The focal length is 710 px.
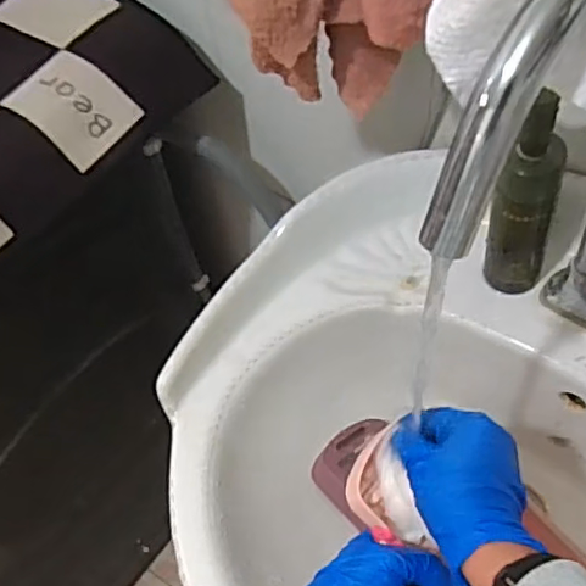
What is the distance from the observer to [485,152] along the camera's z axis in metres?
0.30

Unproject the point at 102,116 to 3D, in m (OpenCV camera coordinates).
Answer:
(-0.165, -0.149, 0.678)

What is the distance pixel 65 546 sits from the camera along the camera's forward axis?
97.2cm

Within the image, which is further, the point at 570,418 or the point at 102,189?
the point at 102,189

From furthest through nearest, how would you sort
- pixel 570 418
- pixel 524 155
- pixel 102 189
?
pixel 102 189, pixel 570 418, pixel 524 155

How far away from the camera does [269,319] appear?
0.61m

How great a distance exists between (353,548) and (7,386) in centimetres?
46.4

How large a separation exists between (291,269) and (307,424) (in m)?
0.13

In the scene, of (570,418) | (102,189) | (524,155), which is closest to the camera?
(524,155)

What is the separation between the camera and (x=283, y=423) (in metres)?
0.60

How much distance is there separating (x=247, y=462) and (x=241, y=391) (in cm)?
6.0

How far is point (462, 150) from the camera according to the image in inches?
11.78

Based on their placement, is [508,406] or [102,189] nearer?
[508,406]

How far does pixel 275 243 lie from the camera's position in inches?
23.75

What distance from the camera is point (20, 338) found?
748 millimetres

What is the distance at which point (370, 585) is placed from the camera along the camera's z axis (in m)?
0.41

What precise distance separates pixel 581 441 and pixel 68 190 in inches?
20.60

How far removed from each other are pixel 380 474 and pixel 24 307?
437 mm

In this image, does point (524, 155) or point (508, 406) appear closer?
point (524, 155)

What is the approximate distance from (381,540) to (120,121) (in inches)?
17.43

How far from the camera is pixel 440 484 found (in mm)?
392

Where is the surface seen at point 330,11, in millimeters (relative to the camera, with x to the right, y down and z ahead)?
(26, -170, 477)

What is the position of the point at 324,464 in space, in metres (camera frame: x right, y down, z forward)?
(0.028, 0.152, 0.607)
